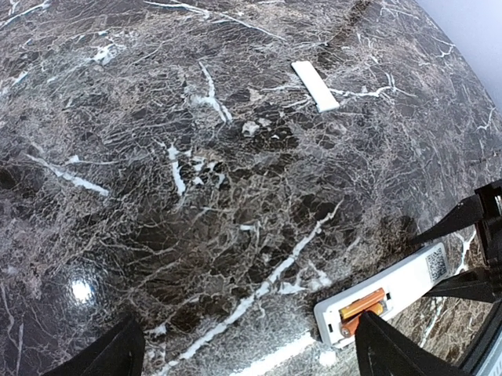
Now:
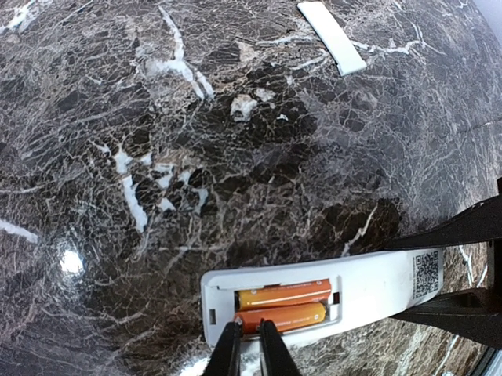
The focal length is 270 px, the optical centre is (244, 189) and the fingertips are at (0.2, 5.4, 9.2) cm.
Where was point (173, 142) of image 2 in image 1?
[205, 145]
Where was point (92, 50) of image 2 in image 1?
[155, 85]
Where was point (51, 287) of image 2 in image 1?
[111, 226]
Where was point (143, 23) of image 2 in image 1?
[189, 72]
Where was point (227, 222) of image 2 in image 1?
[235, 195]
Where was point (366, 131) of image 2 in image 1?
[336, 149]
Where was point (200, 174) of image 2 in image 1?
[220, 165]
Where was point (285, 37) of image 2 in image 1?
[281, 86]
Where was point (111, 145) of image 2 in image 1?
[166, 142]
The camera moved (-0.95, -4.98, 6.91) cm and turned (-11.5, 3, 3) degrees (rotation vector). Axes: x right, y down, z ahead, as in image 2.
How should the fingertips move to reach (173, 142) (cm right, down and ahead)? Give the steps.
In image 1: (205, 145)
Lens distortion: small
Without the rotation = (205, 145) rotated by (11.5, -3, -3) degrees = (184, 89)
Disparity in y = 89 - 142 = -53 px
Pixels from centre = 89 - 189 = -100 px
Depth = (focal length * move down - pixels from centre * move ahead) / disparity = (270 * (-4.98) - (-100) * 6.91) / (-53) = (-1344.6 - (-691)) / (-53) = -653.6 / (-53) = 12.3 cm
Right of the camera = (x - centre x) * depth / focal length = (173 - 244) * 12.3 / 270 = -3.2 cm
Down from the camera = (y - centre y) * depth / focal length = (142 - 189) * 12.3 / 270 = -2.1 cm
Offset = (right, down, depth) - fingertips = (-3.2, -2.1, 12.3) - (0.2, 5.4, 9.2) = (-3.4, -7.5, 3.1) cm
Between the fingers? no
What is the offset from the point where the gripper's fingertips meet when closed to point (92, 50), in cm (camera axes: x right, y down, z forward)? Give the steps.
In image 1: (155, 85)
Lens distortion: too large to triangulate
Depth by eye: about 11.7 cm
Right of the camera: about -8.3 cm
Down from the camera: about -7.5 cm
Offset = (right, down, depth) - fingertips = (-8.3, -7.5, 11.7) - (0.2, 5.4, 9.2) = (-8.5, -12.9, 2.5) cm
Between the fingers? no
